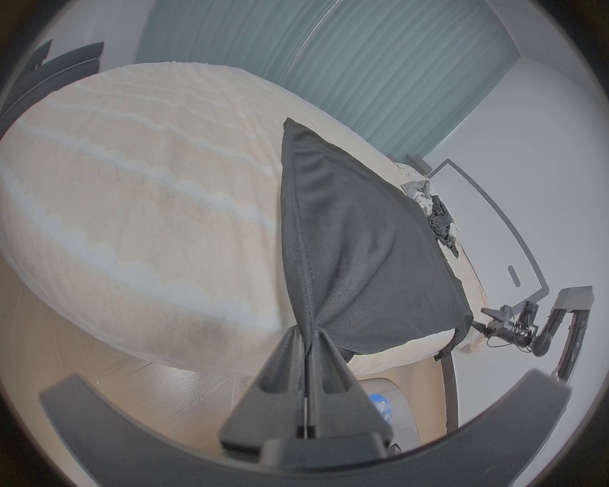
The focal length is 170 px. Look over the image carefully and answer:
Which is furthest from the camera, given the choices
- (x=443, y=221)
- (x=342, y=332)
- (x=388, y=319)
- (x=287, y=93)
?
(x=287, y=93)

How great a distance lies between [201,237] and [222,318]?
5.3 centimetres

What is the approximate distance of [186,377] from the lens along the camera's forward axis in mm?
282

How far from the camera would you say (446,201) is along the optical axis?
3.969ft

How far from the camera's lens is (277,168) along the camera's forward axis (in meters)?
0.190

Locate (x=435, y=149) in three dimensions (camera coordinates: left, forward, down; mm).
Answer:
(-1512, 1431, -1084)

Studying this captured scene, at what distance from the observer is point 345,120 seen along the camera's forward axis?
1.335 metres

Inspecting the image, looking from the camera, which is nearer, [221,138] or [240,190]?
[240,190]

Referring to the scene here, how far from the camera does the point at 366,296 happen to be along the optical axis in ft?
0.493

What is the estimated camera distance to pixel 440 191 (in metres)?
1.275

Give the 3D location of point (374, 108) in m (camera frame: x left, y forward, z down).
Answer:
(-0.658, 1.219, -1.267)

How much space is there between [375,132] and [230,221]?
6.159 feet

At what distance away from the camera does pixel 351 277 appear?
148 millimetres

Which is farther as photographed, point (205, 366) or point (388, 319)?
point (388, 319)

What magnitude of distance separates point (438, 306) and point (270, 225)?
0.304 m

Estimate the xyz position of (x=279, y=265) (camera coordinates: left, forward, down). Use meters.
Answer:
(0.019, 0.121, 0.016)

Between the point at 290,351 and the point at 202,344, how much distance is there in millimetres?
55

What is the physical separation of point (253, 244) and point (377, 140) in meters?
1.920

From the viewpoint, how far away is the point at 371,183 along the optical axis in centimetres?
34.6

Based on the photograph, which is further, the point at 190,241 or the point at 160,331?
the point at 190,241

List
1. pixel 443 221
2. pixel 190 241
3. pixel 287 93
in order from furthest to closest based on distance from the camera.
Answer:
pixel 287 93
pixel 443 221
pixel 190 241

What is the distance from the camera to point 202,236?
9.9 cm

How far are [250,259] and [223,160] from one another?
0.112 metres
